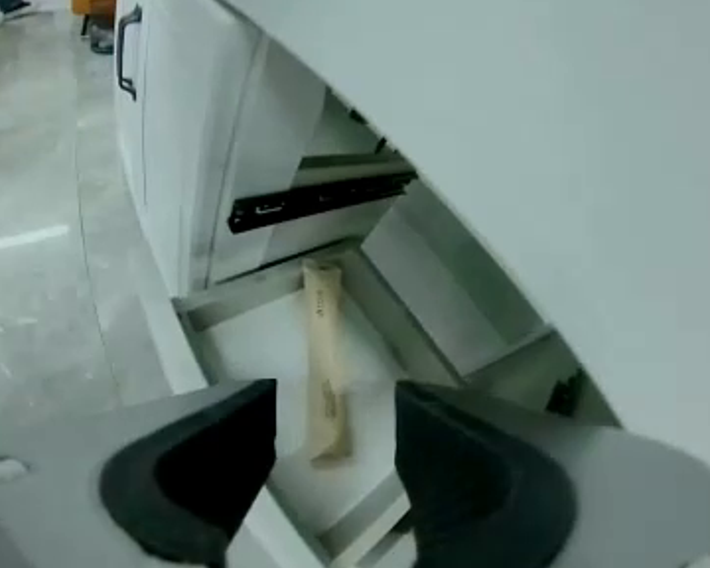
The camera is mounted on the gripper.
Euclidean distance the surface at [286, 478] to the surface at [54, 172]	100.1 centimeters
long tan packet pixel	[326, 367]
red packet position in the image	not in this picture
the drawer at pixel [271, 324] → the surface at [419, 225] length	38.9 centimeters
